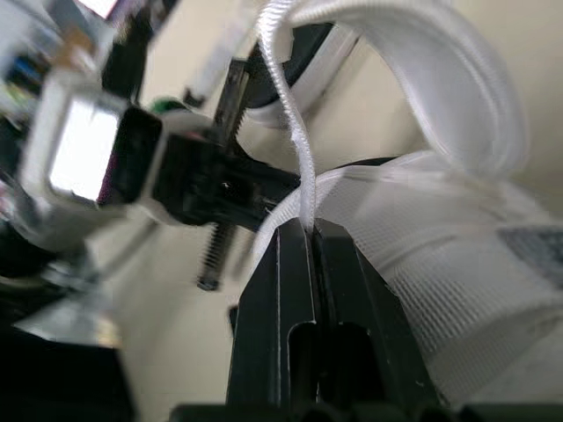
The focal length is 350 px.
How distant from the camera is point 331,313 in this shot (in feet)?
0.21

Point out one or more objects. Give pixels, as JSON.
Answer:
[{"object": "thin white strap", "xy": [297, 133]}]

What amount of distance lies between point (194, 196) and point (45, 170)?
0.06m

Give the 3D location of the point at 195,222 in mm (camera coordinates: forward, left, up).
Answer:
(176, 43, -4)

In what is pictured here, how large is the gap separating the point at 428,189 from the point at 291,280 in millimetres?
64

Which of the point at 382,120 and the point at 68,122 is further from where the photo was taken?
the point at 382,120

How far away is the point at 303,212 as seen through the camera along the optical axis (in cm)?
9.3

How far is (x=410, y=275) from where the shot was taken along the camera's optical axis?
8.3cm

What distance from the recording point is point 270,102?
0.22 m

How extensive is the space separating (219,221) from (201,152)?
0.124 ft

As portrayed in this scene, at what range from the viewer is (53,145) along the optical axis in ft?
0.37

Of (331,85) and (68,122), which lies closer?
(68,122)

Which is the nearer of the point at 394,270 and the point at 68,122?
the point at 394,270

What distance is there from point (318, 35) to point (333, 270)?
194 millimetres

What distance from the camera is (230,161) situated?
6.38 inches

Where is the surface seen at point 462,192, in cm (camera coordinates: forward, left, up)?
(10.4, -5.6, 0.7)

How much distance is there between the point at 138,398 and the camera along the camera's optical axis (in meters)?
0.24

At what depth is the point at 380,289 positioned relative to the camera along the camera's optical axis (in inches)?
2.64
